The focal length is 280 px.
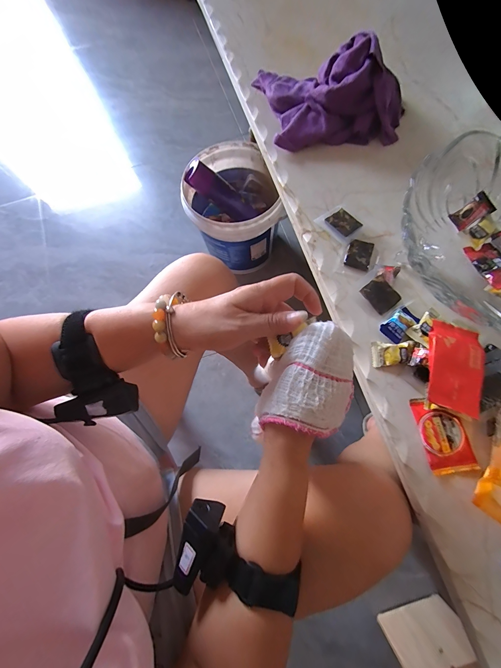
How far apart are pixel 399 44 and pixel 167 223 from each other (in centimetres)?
72.8

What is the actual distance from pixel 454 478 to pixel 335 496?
5.10 inches

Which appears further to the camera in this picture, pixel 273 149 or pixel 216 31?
pixel 216 31

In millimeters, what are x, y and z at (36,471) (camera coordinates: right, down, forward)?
(-123, 80, 162)

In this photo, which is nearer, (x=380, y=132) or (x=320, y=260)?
(x=320, y=260)

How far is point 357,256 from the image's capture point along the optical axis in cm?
37.8

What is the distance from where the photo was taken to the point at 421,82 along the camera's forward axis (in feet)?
1.52

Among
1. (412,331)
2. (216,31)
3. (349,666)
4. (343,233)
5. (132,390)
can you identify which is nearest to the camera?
(132,390)

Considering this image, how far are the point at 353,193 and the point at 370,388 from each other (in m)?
0.28

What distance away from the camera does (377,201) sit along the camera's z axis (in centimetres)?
40.1

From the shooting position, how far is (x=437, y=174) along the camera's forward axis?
33.3cm

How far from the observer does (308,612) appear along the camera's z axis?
0.866 ft

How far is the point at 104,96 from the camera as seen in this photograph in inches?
44.24

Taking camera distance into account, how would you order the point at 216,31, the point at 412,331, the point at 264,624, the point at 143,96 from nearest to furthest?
1. the point at 264,624
2. the point at 412,331
3. the point at 216,31
4. the point at 143,96

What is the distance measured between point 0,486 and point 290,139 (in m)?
0.50

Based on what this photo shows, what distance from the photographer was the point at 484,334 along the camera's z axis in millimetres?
344

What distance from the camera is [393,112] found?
1.377 feet

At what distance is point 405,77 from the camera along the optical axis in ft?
1.52

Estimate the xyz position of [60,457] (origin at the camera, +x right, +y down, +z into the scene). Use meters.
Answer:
(-0.124, 0.081, 0.183)

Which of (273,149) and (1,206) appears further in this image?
(1,206)

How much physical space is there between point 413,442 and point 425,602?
1.954 ft

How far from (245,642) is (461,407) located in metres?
0.28

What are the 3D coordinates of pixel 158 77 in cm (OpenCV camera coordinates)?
(-36.8, -103.0, 112.7)
